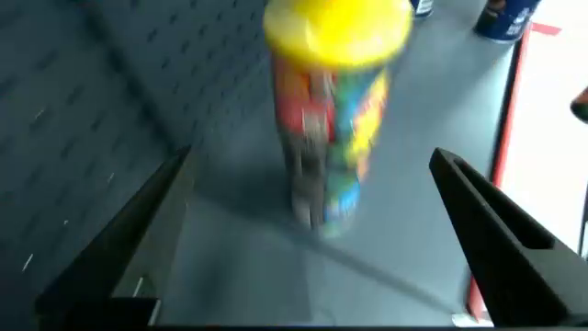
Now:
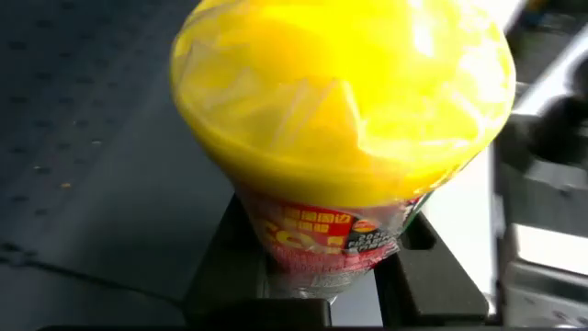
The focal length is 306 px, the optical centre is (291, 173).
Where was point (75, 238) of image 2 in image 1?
[228, 181]
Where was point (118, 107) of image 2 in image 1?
[261, 92]
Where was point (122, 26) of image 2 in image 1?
hidden
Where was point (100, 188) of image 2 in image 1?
[245, 150]
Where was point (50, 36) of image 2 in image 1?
[238, 36]
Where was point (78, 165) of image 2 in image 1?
[232, 131]
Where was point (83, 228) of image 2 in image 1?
[233, 175]
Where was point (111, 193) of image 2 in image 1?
[252, 154]
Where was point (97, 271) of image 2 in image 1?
[242, 206]
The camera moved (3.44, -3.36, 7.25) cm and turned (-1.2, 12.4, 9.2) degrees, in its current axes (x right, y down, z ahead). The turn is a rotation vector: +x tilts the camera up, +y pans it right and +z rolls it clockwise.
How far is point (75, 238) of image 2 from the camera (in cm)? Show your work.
In image 1: (228, 181)
Lens distortion: small
With the camera's turn undone = (228, 181) rotated by (1.2, -12.4, -9.2) degrees = (157, 191)
Shift in x = 157 - 75 = 82 px
Pixels from centre = 157 - 291 = -134 px
Depth = (focal length * move right - pixels from centre * move ahead) / shift = (306 * 3.44 - (-134) * 7.25) / 82 = (1052.64 - (-971.5)) / 82 = 2024.14 / 82 = 24.7 cm
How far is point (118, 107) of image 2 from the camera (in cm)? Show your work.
In image 1: (261, 92)
Lens distortion: small
With the camera's turn undone = (261, 92) rotated by (1.2, -12.4, -9.2) degrees = (177, 92)
Shift in x = 177 - 118 = 59 px
Pixels from centre = 177 - 291 = -114 px
Depth = (focal length * move right - pixels from centre * move ahead) / shift = (306 * 3.44 - (-114) * 7.25) / 59 = (1052.64 - (-826.5)) / 59 = 1879.14 / 59 = 31.8 cm
